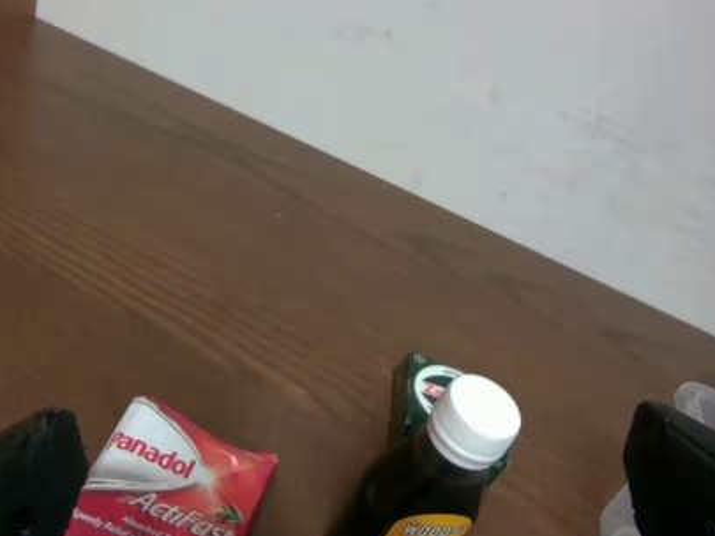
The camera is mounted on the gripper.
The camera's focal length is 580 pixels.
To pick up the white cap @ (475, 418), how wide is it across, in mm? Approximately 29 mm.
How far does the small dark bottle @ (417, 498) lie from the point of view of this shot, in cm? Approximately 21.6 cm.
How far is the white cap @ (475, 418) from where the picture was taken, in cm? Approximately 20.4 cm.
